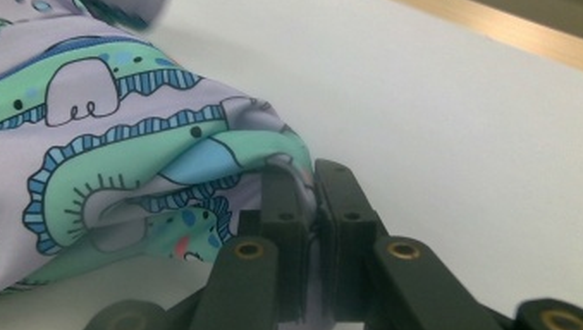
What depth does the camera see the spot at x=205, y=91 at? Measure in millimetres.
Roughly 93 millimetres.
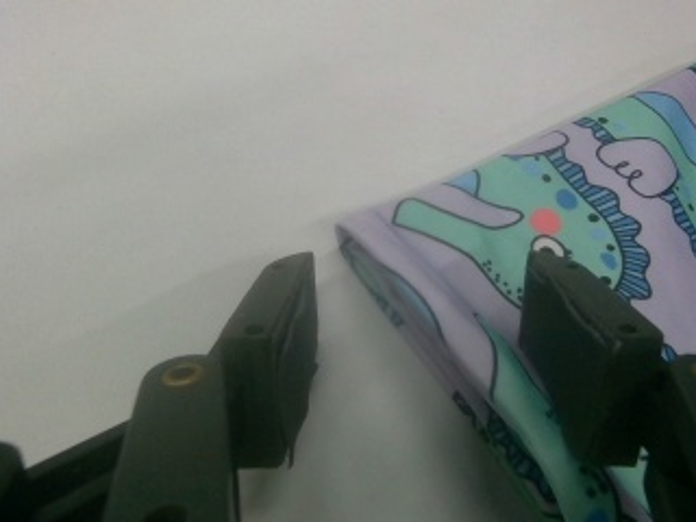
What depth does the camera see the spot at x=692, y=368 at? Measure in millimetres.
Roughly 63 millimetres.
